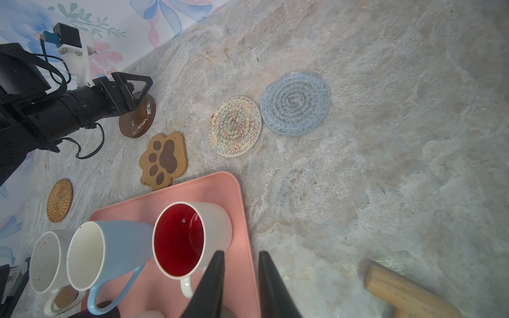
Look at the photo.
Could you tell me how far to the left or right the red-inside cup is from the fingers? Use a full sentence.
For the fingers to line up with the red-inside cup, the hand should shift 10.1 cm left.
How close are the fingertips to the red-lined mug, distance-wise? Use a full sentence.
From the end effector fingertips to the red-lined mug it is 22.8 cm.
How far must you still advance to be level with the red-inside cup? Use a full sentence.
In the pointing direction, the distance still to close between the jaws and the red-inside cup is 13.4 cm.
